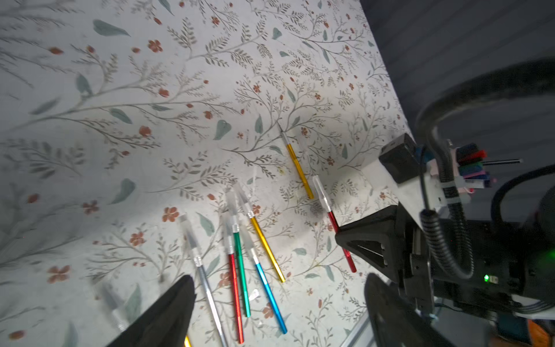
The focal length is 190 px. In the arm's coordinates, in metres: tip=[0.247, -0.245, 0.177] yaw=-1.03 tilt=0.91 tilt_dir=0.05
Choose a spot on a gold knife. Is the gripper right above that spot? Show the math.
Gold knife: pixel (297, 166)
Spot straight below the gripper: (205, 257)
Error right in the picture ≈ 0.131 m
Error up in the picture ≈ 0.125 m
Picture right, in the arm's axes = (cos(yaw), sin(yaw)) = (cos(-1.03), sin(-1.03)) = (0.515, -0.857)
Picture up, in the arm's axes = (-sin(yaw), cos(yaw)) = (0.857, 0.515)
Move = error right · picture right + error up · picture up = 0.131 · (0.515, -0.857) + 0.125 · (0.857, 0.515) = (0.175, -0.048) m
Goal = tip + move = (0.247, -0.245) + (0.175, -0.048) = (0.422, -0.293) m
Distance to move = √(0.175² + (-0.048)²) = 0.181 m
Lined up (within 0.02 m)? 0.181 ≥ 0.02, so no
